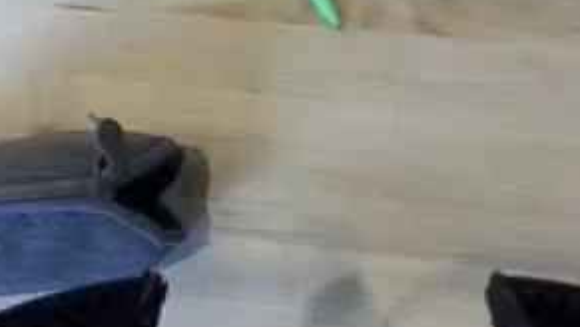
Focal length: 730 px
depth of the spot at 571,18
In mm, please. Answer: About 447 millimetres
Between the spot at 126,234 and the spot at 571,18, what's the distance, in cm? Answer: About 29.2 centimetres
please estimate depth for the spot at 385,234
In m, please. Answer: About 0.443 metres
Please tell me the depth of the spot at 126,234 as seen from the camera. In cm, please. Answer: About 39.4 centimetres
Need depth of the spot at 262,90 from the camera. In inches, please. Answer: About 18.4 inches
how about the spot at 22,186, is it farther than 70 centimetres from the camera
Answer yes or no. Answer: No
